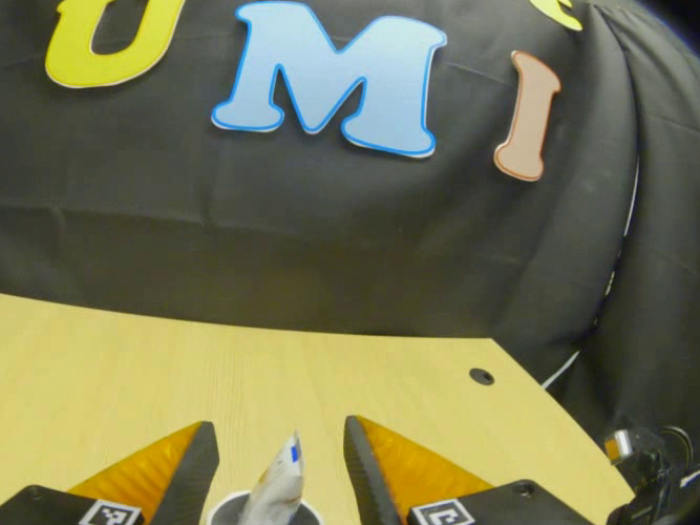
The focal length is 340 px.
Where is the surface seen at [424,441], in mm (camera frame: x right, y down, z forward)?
(113, 269, 385)

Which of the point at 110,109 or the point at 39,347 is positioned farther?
the point at 110,109

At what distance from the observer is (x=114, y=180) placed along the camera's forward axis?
0.46 meters

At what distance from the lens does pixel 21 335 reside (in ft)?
1.01

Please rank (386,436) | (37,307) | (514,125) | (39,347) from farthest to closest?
(514,125) → (37,307) → (39,347) → (386,436)

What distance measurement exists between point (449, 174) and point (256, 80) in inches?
15.75

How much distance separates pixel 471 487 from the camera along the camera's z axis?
8.0 cm

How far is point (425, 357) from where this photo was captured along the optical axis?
608mm

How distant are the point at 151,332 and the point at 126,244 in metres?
0.19

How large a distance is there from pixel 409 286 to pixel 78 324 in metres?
0.63

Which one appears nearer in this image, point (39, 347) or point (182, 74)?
point (39, 347)

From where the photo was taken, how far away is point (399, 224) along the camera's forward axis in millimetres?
623

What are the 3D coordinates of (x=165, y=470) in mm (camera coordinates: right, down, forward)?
(-58, 80, 78)

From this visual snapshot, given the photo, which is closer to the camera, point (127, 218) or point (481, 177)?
point (127, 218)

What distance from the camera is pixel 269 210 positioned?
0.56m

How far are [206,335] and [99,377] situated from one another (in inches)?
7.95

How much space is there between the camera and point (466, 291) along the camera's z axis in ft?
2.35

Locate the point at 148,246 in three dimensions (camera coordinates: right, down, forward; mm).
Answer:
(-355, -38, 514)

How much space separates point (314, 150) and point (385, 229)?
208 mm

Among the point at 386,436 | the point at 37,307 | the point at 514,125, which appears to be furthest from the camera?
the point at 514,125

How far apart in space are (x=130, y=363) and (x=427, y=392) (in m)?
0.46

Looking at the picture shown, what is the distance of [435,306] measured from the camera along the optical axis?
709 millimetres

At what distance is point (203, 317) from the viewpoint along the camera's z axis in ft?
1.91
